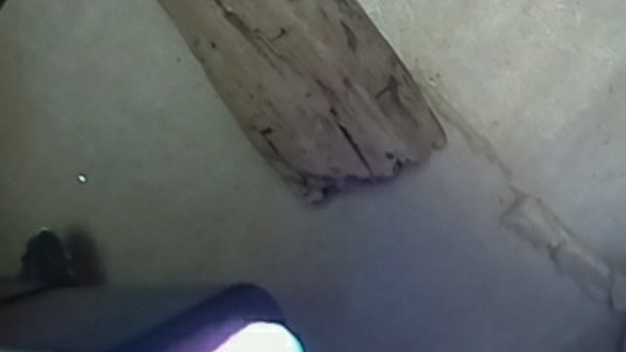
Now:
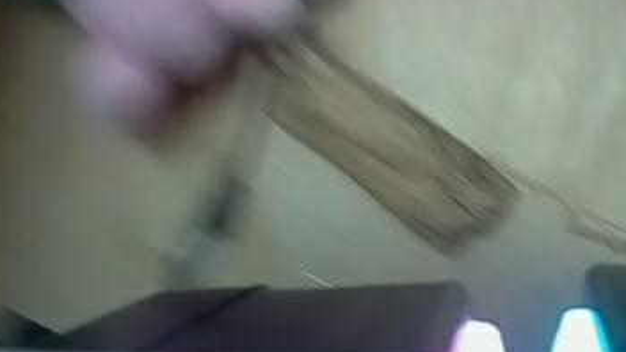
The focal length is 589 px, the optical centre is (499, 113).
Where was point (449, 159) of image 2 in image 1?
[353, 55]
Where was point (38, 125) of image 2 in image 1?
out of view
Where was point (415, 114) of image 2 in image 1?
out of view
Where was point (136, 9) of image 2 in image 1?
out of view
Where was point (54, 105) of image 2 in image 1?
out of view
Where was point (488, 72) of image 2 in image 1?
out of view
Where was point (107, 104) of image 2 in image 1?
out of view
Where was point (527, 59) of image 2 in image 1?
out of view
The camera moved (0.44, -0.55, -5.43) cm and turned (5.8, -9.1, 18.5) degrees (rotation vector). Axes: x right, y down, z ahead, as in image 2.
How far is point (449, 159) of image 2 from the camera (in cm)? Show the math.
Same point in image 1: (353, 55)
Lens distortion: small
Without the rotation = (353, 55) rotated by (-5.8, 9.1, -18.5) degrees = (447, 148)
Disparity in y = 148 - 159 = -11 px
Pixels from centre = 148 - 113 = 35 px
Depth = (focal length * move down - pixels from centre * move ahead) / disparity = (589 * (-0.55) - 35 * (-5.43)) / (-11) = (-323.95 - (-190.05)) / (-11) = -133.9 / (-11) = 12.2 cm
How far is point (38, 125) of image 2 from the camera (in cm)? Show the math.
Same point in image 1: out of view, so can't triangulate
Estimated depth ≈ 14.3 cm
